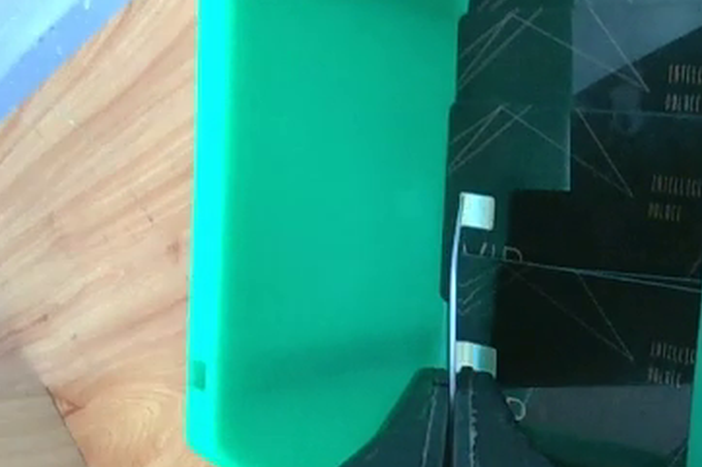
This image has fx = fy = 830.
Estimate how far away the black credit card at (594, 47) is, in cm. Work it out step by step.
Real span ≈ 2.3 cm
Endpoints: (591, 108), (596, 7)
Span in pixels = √((596 − 591)² + (108 − 7)²) = 101 px
Distance = focal length × real span ÷ span in pixels = 830 × 2.3 ÷ 101 = 18.9 cm
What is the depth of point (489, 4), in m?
0.209
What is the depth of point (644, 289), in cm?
18.9
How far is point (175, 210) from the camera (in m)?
0.308
